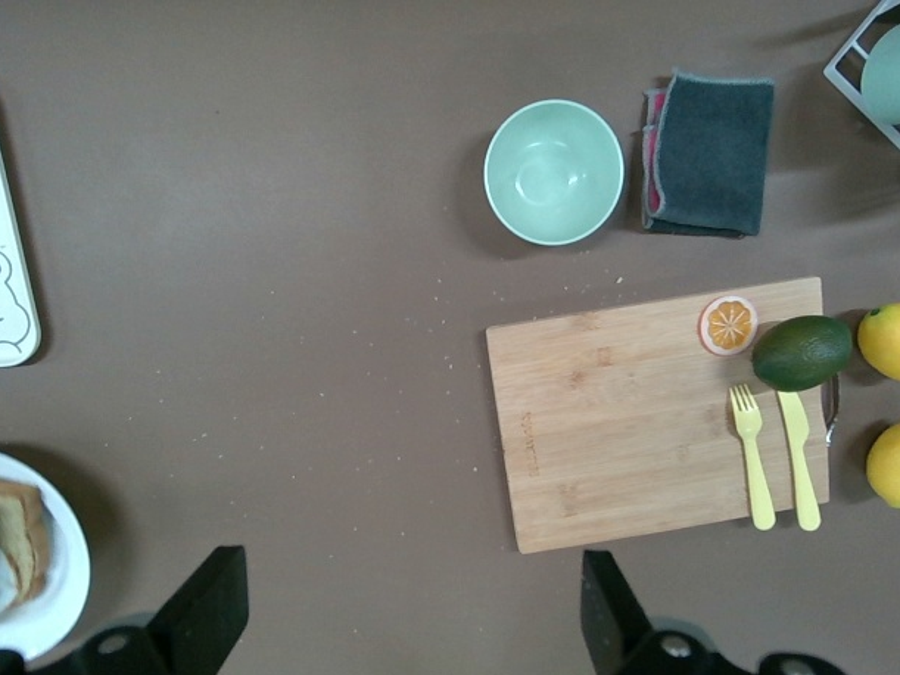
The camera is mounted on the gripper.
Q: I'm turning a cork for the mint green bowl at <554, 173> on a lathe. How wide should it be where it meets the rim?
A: About 10.9 centimeters.
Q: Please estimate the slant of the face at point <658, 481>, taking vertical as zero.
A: About 89°.
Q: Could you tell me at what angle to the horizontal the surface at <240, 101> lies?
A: About 0°.
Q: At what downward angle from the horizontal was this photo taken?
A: About 82°.
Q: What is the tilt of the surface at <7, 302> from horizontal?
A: About 1°.
